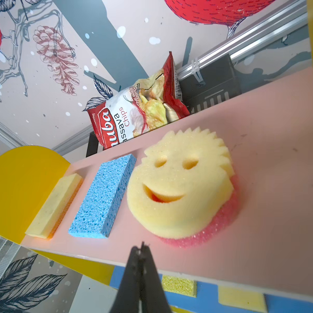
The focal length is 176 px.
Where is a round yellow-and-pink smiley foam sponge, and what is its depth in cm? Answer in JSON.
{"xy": [180, 186], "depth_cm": 14.2}
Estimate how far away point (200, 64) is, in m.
0.335
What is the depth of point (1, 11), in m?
0.420
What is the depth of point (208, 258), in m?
0.133
